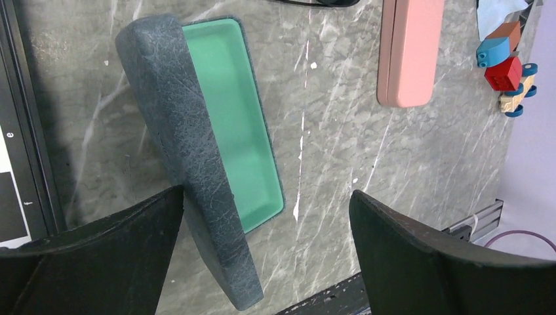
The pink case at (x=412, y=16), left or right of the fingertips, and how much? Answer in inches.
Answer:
5.4 to the right
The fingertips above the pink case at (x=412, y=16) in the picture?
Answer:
no
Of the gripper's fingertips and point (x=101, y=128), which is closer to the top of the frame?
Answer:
point (x=101, y=128)
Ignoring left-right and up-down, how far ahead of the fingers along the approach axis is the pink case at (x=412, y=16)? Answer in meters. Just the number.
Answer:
0.204
